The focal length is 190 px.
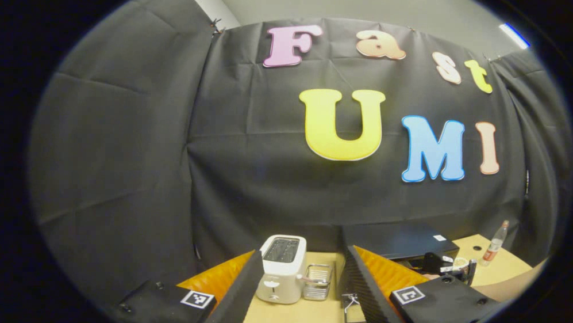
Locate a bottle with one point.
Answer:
(495, 244)

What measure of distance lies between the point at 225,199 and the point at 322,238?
0.468m

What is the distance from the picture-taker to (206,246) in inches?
31.56

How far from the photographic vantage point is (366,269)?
0.094m

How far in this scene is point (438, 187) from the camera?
1.925 ft

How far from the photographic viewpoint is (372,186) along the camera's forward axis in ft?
2.153

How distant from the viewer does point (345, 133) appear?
0.692 m

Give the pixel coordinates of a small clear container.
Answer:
(316, 289)

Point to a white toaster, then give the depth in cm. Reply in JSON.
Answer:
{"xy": [281, 270], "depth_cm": 36.8}

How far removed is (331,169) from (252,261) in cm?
59.7

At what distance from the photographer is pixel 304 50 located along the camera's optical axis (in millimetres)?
740

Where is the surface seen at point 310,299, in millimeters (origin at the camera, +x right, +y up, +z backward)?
(61, -447, -384)

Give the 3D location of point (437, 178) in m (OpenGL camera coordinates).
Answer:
(0.641, -0.077, -0.589)

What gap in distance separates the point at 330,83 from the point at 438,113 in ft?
1.739

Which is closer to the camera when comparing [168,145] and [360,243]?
[360,243]

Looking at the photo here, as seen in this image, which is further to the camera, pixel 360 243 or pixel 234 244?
pixel 234 244

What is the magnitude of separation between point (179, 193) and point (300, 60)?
0.836m

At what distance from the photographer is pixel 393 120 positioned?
0.647 meters

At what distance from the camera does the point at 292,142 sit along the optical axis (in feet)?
2.336

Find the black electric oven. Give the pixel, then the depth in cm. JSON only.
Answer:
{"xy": [398, 242], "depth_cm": 39.7}
